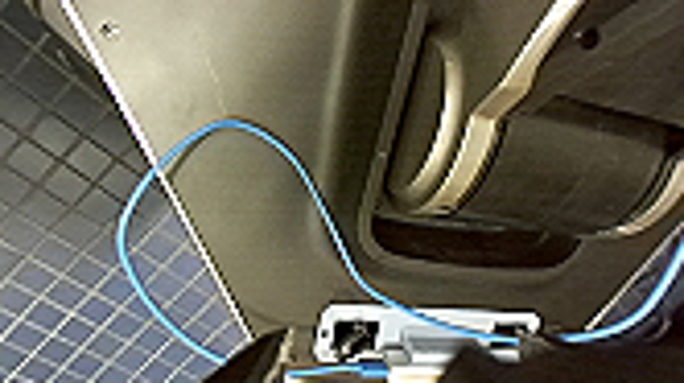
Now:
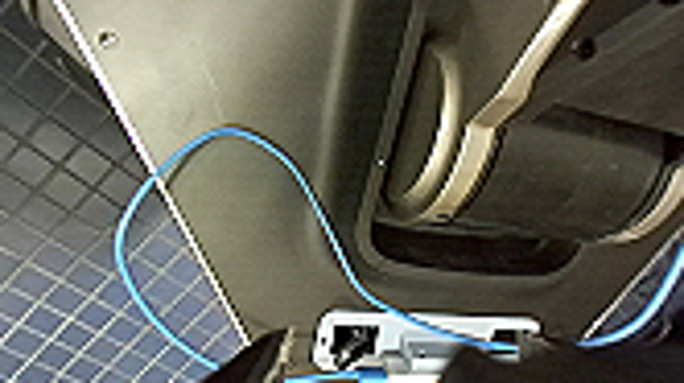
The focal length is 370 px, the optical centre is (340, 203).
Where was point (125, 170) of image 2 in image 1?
[127, 166]
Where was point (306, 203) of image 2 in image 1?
[307, 195]
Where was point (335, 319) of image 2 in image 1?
[335, 314]
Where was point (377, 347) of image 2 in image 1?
[376, 343]
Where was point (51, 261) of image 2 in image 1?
[52, 257]
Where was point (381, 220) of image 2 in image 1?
[381, 213]
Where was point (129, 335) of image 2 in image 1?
[130, 331]
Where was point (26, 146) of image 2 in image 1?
[28, 141]
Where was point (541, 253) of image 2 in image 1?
[543, 246]
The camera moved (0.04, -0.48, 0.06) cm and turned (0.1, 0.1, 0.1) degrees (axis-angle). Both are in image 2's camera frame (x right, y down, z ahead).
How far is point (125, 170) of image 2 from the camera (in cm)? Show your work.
In image 1: (127, 166)
Lens distortion: small
Corrected for the turn = (127, 166) rotated by (-0.1, -0.1, -0.1) degrees = (126, 167)
Shift in y = 167 − 170 = -3 px, too small to triangulate
Depth by eye ≈ 54.7 cm
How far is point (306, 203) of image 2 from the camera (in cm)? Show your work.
In image 1: (307, 195)
Lens distortion: small
Corrected for the turn = (307, 195) rotated by (-0.1, -0.1, -0.1) degrees = (306, 196)
Shift in y = 196 − 203 = -7 px, too small to triangulate
Depth by eye ≈ 27.7 cm
